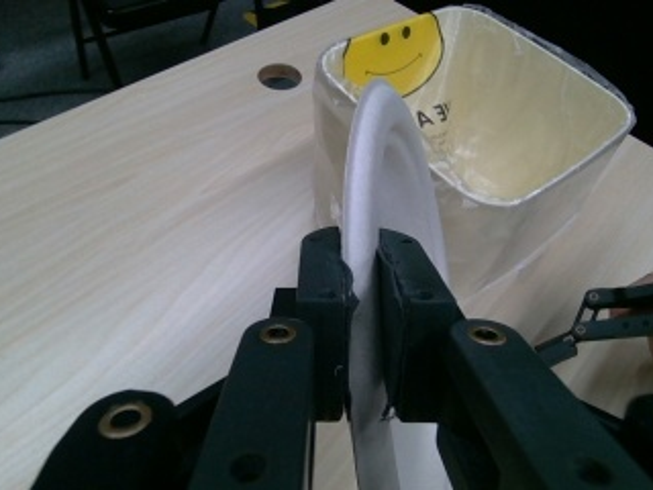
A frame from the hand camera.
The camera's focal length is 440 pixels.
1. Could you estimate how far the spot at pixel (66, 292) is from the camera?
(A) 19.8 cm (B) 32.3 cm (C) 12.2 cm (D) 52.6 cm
B
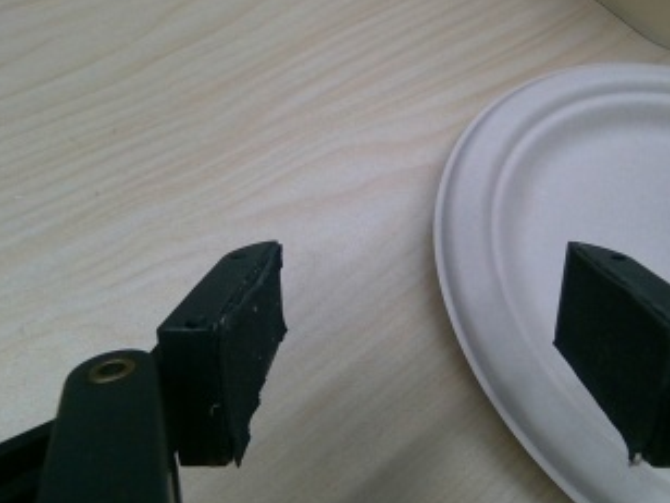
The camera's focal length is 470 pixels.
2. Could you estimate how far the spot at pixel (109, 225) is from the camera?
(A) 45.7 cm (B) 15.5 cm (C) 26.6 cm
B
